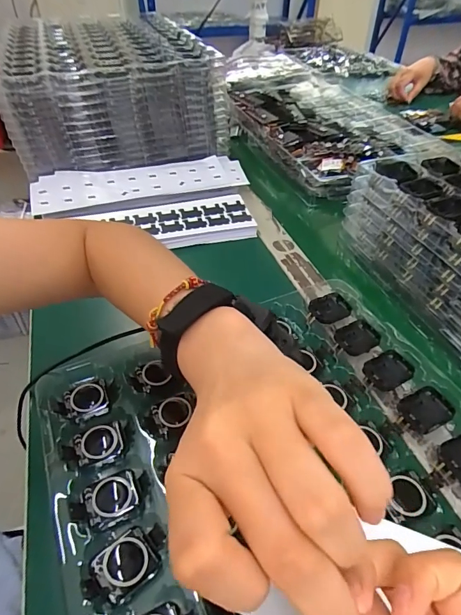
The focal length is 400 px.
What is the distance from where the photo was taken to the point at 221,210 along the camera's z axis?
0.590 meters

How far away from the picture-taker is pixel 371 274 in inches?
20.10

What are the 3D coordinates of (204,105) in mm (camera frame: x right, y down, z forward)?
(-42, -330, 645)

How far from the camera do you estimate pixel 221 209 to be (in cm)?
59.2

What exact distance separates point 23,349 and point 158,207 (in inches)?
40.79

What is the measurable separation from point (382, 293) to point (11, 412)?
3.784 feet

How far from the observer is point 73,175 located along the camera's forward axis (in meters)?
0.630

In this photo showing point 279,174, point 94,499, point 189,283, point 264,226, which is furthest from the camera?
point 279,174

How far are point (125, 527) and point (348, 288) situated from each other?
316 mm

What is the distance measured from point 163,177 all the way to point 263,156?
0.847ft

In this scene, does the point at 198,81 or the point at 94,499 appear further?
the point at 198,81

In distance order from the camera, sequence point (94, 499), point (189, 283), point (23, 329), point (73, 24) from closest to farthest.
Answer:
point (189, 283)
point (94, 499)
point (73, 24)
point (23, 329)

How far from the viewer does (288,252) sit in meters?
0.534

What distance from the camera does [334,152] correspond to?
0.667m

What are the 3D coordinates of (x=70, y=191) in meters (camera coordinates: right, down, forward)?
(-0.243, -0.177, 0.605)

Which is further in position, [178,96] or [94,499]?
[178,96]

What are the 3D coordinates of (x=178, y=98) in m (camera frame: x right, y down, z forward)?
(-0.082, -0.333, 0.629)

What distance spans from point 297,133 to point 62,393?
0.620 metres

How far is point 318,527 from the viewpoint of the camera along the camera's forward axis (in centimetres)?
11.3

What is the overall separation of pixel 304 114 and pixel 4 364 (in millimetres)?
1187

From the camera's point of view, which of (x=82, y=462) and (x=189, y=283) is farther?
(x=82, y=462)

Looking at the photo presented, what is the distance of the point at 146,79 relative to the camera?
0.598 m

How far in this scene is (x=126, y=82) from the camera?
23.48 inches
